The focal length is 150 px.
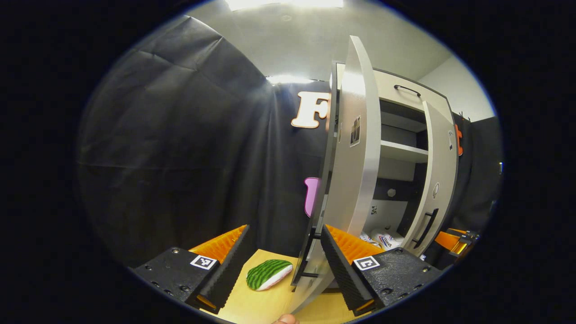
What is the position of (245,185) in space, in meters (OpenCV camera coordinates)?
(-0.227, 0.134, 0.728)

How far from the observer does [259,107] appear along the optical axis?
82.1cm

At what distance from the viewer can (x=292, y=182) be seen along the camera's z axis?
2.489 ft

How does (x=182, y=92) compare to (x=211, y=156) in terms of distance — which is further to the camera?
(x=211, y=156)

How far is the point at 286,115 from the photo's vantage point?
839 millimetres

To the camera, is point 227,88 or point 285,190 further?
point 285,190

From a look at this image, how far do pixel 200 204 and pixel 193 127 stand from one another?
0.359m

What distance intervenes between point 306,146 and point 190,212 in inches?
26.10

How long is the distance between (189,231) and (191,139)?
429mm

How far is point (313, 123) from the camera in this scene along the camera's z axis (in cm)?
75.4

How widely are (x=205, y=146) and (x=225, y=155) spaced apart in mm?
130

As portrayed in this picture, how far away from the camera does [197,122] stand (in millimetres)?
447

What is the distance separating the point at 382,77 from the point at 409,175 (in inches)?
21.32

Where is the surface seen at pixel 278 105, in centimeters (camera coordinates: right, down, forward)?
(-6.3, -42.1, 86.1)

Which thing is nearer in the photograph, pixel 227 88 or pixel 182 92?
pixel 182 92

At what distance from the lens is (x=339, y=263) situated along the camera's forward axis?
7.4 cm

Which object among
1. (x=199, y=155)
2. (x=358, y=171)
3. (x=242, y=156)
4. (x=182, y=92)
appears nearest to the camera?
(x=358, y=171)

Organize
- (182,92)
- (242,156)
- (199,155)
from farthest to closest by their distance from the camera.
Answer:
(242,156) → (199,155) → (182,92)

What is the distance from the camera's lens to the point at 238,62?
1.820 feet

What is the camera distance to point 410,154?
1.243 feet

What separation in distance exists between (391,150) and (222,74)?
2.548 feet

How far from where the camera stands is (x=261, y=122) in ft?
2.704

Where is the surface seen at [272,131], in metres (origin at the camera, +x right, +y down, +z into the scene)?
(-0.092, -0.209, 0.825)
